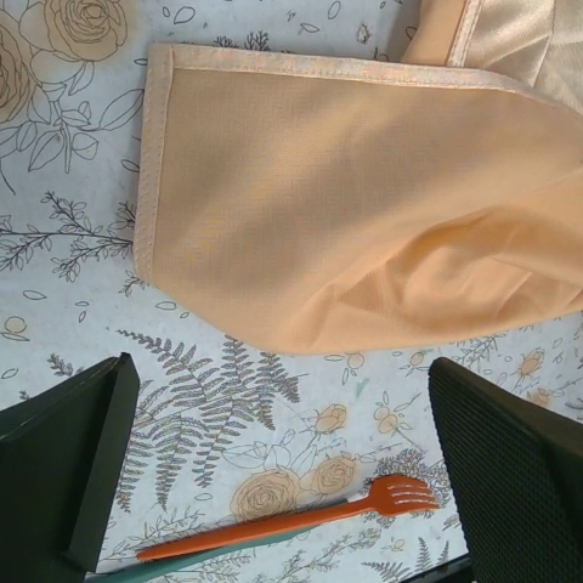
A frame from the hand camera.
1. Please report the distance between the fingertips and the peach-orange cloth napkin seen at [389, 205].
9.1 cm
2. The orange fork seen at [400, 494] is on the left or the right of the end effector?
Right
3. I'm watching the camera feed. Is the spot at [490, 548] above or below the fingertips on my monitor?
Below
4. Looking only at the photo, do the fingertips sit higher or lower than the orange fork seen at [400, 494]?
Higher
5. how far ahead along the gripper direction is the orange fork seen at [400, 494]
2.6 cm
